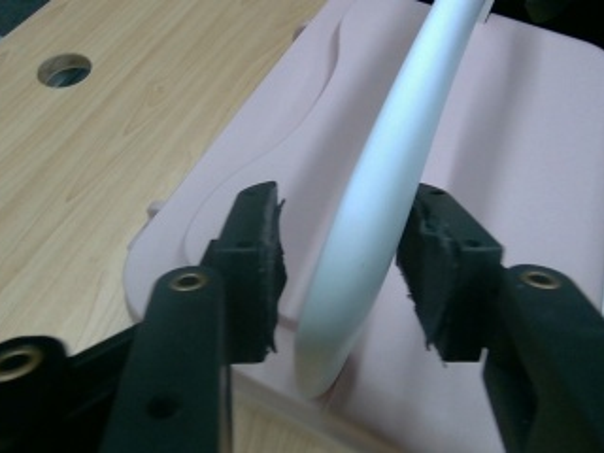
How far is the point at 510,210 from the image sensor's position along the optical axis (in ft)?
0.628

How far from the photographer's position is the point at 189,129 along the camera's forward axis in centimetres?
36.7

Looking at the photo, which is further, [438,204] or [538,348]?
[438,204]

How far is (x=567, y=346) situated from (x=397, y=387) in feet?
0.329

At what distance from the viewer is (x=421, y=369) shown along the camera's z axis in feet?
0.507

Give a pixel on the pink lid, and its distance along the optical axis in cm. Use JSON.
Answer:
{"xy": [518, 142], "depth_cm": 21.0}

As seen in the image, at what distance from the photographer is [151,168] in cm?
34.3

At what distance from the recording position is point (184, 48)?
421 mm

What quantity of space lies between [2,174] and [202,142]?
16.1 cm

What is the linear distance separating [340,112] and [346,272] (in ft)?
0.469

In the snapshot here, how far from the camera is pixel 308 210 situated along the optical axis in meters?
0.187

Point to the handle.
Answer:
(384, 199)

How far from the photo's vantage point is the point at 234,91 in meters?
0.392

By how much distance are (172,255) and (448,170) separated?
136 mm

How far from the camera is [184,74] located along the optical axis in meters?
0.401

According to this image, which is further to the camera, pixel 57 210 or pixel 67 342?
pixel 57 210

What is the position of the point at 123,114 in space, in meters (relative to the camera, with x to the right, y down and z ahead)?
(-0.161, -0.101, 0.372)

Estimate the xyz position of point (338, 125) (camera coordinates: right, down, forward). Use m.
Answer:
(0.019, -0.051, 0.208)

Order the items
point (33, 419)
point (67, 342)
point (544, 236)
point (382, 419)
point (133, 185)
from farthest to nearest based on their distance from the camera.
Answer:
point (133, 185) → point (67, 342) → point (544, 236) → point (382, 419) → point (33, 419)
